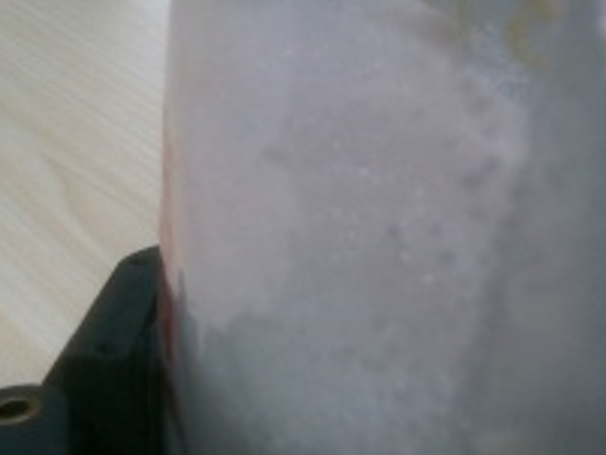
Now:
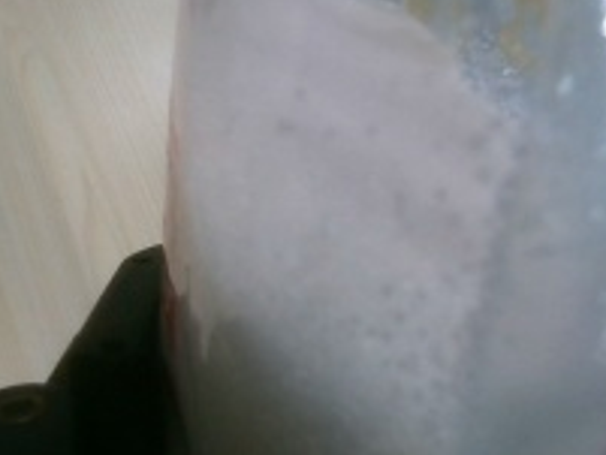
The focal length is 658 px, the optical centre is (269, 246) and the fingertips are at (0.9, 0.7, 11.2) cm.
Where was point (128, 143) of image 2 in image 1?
[108, 121]
